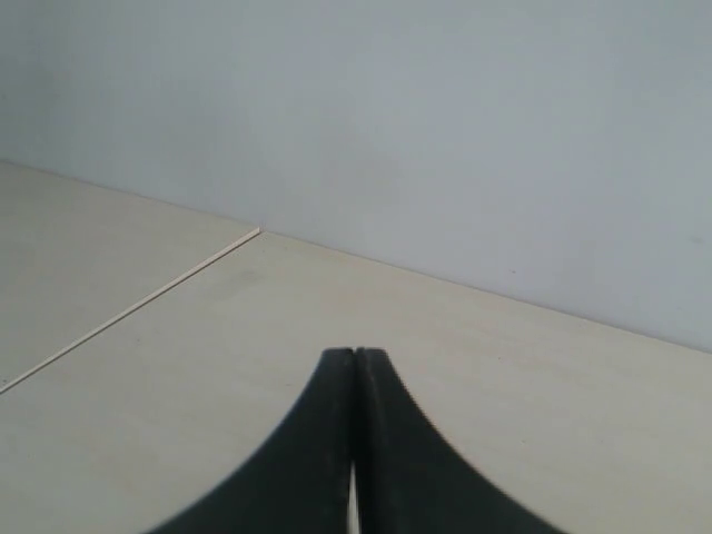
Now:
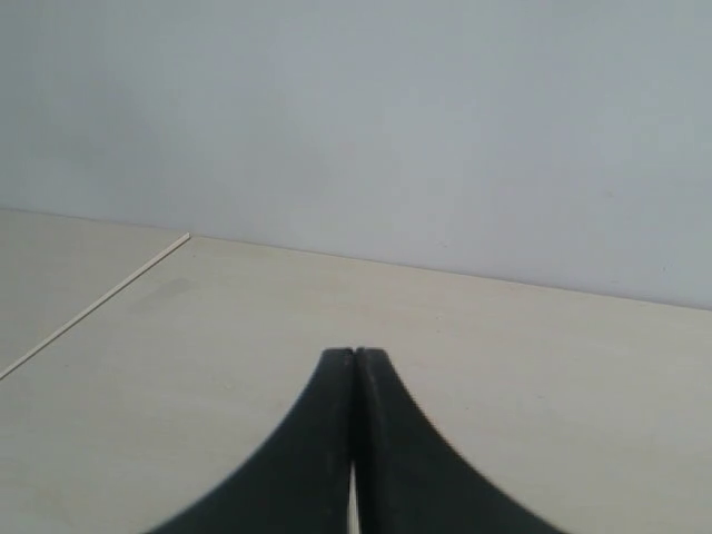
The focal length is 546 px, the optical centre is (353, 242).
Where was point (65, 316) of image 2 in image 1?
[139, 293]
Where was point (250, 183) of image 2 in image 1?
[325, 186]
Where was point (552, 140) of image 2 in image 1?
[643, 178]
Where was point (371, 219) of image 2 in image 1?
[440, 236]
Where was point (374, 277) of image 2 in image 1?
[436, 295]
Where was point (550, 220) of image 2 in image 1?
[630, 260]
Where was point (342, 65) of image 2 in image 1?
[432, 80]
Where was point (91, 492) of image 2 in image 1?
[151, 467]
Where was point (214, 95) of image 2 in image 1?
[302, 97]
